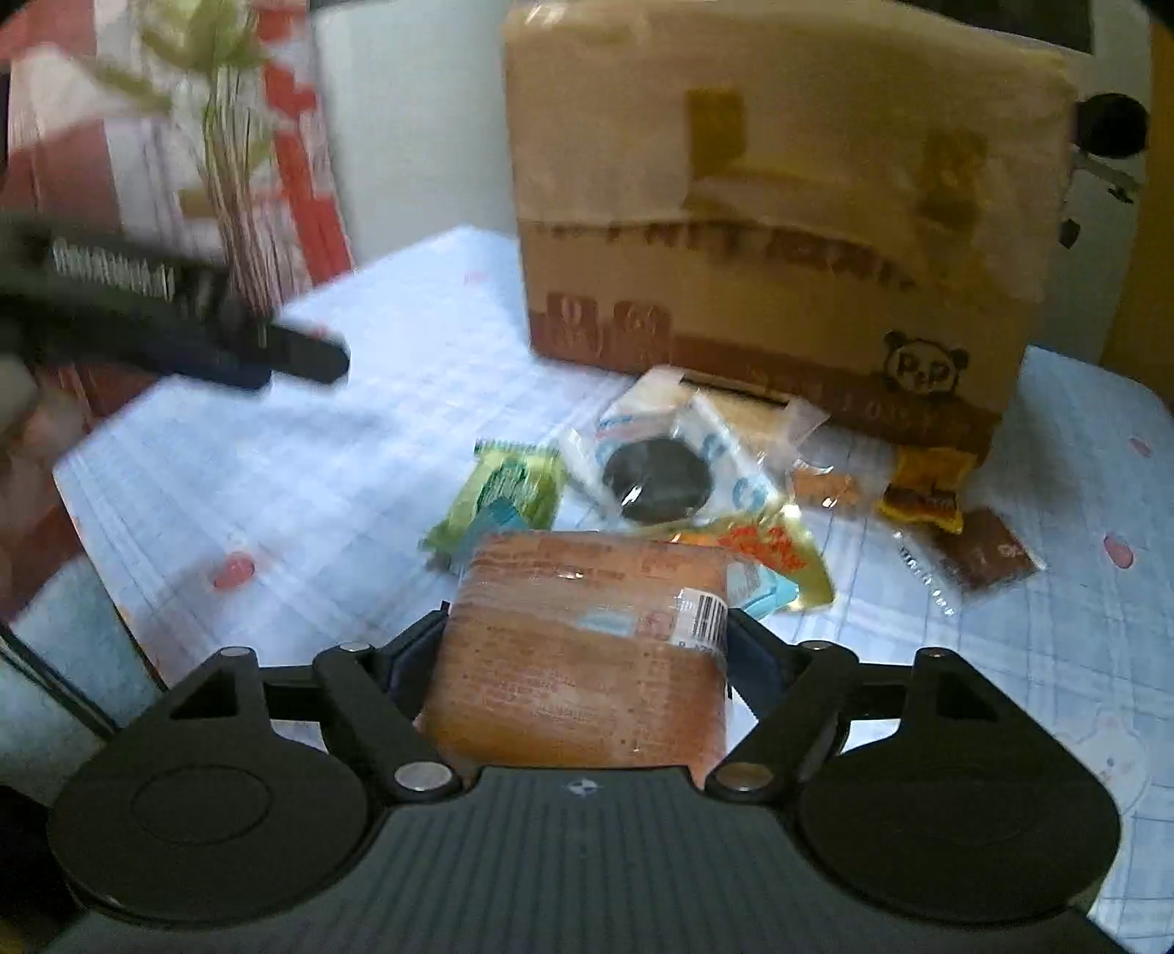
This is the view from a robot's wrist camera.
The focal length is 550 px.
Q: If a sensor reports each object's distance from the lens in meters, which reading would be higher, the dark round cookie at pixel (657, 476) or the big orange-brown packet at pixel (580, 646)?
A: the dark round cookie
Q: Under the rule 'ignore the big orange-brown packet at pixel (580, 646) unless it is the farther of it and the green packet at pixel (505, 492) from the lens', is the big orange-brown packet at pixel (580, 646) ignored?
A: yes
